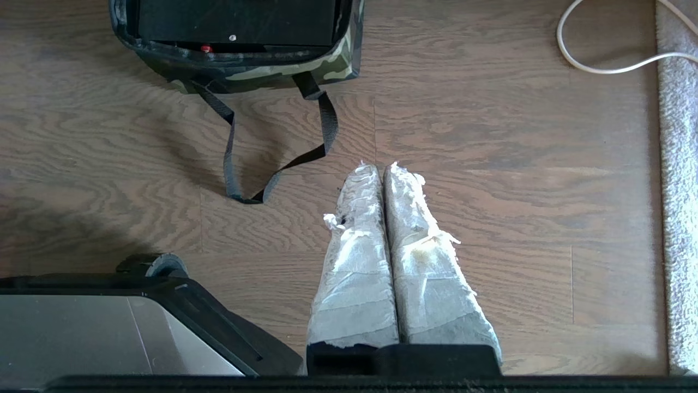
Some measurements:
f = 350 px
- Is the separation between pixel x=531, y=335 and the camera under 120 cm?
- Yes.
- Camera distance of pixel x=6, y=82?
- 61.4 cm.
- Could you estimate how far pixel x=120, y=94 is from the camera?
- 60.6 cm.
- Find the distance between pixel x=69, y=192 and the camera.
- 61.1 cm.
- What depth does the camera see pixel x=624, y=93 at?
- 56.5 cm.
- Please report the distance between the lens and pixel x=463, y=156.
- 57.8 cm.
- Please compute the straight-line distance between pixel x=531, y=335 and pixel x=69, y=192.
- 83.5 cm.
